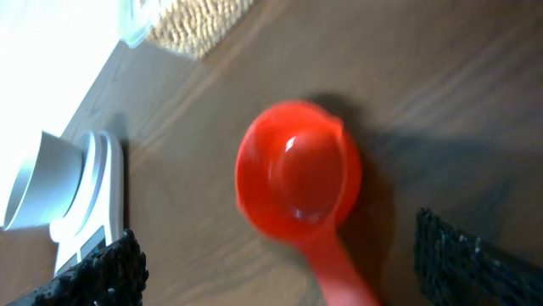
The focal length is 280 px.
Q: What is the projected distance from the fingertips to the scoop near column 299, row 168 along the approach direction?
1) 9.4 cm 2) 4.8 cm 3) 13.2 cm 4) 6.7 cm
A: 4
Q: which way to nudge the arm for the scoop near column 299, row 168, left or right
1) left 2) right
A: 2
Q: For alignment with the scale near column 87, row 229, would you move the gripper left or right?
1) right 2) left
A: 2
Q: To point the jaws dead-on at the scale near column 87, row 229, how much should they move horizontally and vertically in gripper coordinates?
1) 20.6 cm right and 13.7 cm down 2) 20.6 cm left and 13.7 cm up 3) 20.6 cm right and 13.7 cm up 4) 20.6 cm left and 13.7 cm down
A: 4
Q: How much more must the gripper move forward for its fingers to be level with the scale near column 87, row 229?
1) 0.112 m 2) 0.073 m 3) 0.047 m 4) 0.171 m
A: 4
